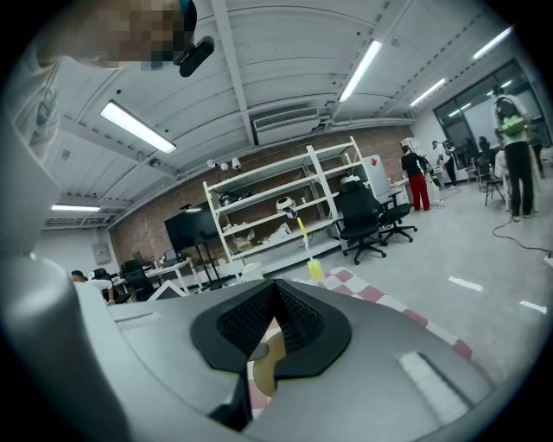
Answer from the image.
Prompt: Does the point at (313,115) appear deeper in the image than the point at (187,182)? Answer yes or no.
Response: no

Prompt: If I'm looking through this camera, how far away is the point at (333,250) (feet)?
Response: 7.5 feet

Prompt: What's the depth of the point at (188,184) in this frame (feet)?
Response: 8.7 feet

Prompt: Which is at less depth: the point at (333,167) or the point at (241,115)?
Response: the point at (241,115)

